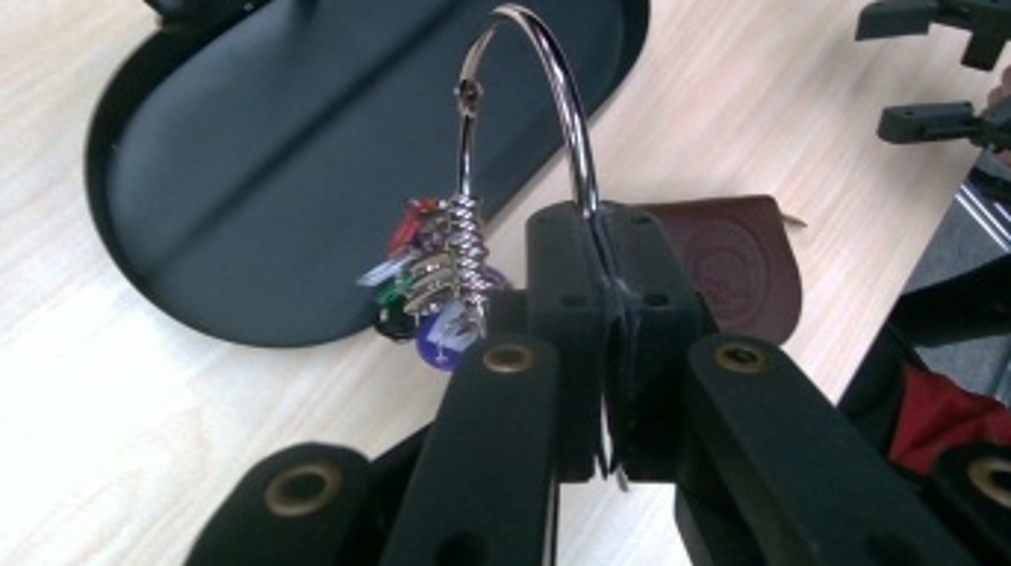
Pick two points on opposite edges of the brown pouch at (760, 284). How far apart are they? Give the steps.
Actual size ≈ 8.3 cm
Endpoints: (706, 202), (792, 332)
Size in the image = sqrt((792 - 706)^2 + (332 - 202)^2) = 156 px
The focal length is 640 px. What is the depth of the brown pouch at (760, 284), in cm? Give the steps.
Distance from the camera = focal length * actual size / size in the image = 640 * 8.3 / 156 = 34.1 cm
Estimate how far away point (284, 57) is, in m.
0.302
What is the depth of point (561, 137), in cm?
34.3
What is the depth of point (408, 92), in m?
0.318
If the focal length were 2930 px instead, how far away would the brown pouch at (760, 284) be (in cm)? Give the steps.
Distance from the camera = focal length * actual size / size in the image = 2930 * 8.3 / 156 = 155.9 cm
